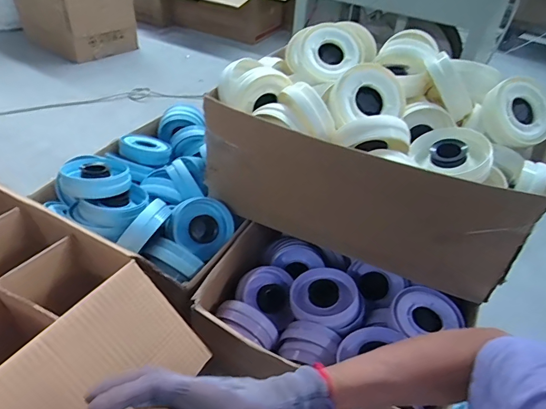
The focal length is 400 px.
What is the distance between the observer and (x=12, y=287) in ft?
1.757

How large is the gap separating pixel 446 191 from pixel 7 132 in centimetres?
167.7

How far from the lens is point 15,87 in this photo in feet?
6.885

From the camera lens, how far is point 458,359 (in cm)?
38.1

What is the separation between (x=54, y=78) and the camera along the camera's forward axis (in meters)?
2.239

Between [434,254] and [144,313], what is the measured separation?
0.482m

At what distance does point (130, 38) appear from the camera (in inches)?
95.34

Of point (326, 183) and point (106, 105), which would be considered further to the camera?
point (106, 105)

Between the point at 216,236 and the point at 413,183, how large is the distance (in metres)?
0.412

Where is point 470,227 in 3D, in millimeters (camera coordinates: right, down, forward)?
(317, 37, 639)

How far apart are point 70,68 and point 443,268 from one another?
2.346 metres

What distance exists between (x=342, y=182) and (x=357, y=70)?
212 mm

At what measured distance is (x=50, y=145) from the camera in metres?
1.633

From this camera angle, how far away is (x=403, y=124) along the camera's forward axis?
65.7 centimetres

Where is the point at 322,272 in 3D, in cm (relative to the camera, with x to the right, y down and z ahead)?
(10.3, 14.2, 82.2)

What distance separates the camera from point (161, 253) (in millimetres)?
758

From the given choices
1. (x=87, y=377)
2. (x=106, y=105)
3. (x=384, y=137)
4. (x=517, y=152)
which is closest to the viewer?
(x=87, y=377)

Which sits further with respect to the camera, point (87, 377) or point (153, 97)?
point (153, 97)

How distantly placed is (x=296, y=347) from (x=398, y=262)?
0.829ft

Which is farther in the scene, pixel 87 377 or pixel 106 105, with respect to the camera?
pixel 106 105

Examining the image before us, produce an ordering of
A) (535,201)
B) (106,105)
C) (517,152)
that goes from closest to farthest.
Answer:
1. (535,201)
2. (517,152)
3. (106,105)

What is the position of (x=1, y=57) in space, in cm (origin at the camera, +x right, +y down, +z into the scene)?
(-146.6, -79.4, 221.2)

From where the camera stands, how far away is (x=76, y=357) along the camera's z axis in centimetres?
45.3
